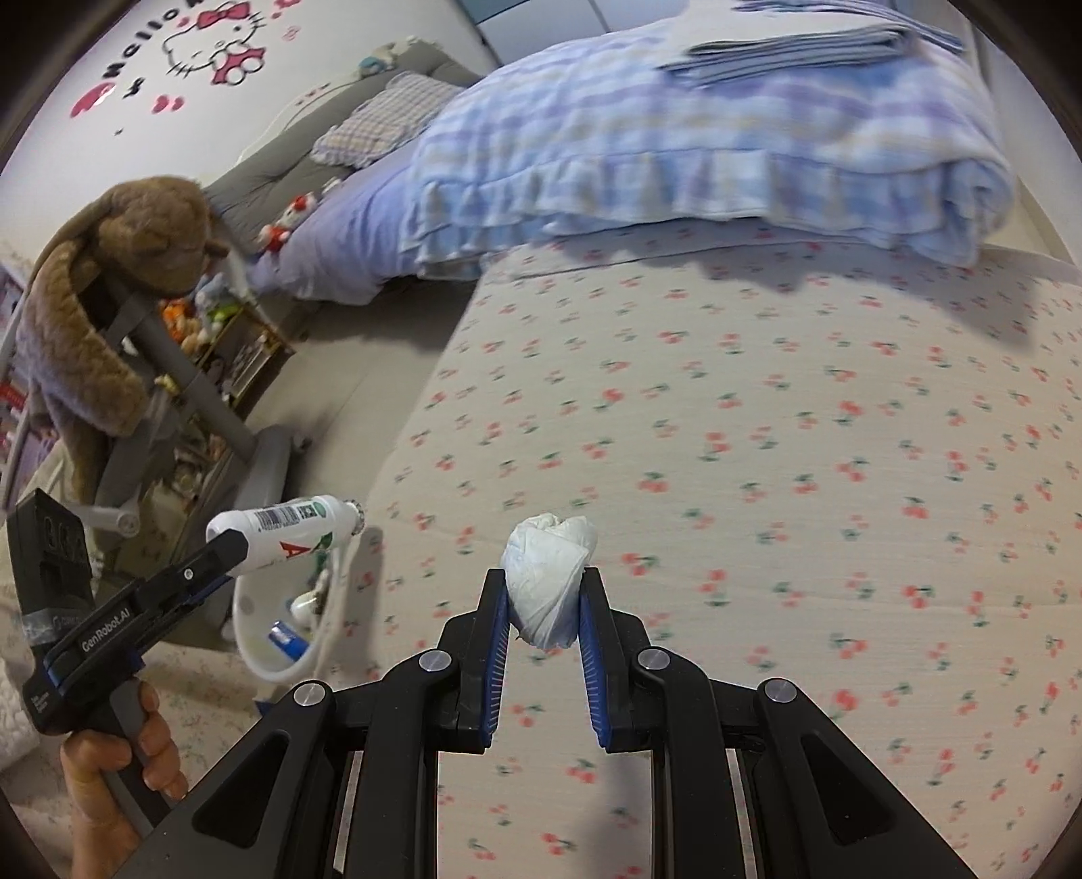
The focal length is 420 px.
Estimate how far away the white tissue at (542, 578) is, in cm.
11.5
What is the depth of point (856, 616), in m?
0.146
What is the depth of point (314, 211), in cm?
97.8
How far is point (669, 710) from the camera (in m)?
0.061
